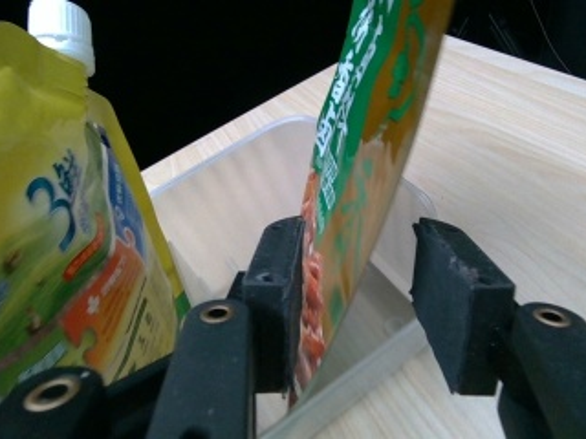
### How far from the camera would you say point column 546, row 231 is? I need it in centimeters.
The camera is 24.3cm from point column 546, row 231.

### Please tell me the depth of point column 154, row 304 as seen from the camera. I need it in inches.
Close to 7.9in.

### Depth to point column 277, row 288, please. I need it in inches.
I'd say 2.9in.

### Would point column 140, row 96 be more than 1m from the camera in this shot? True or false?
False

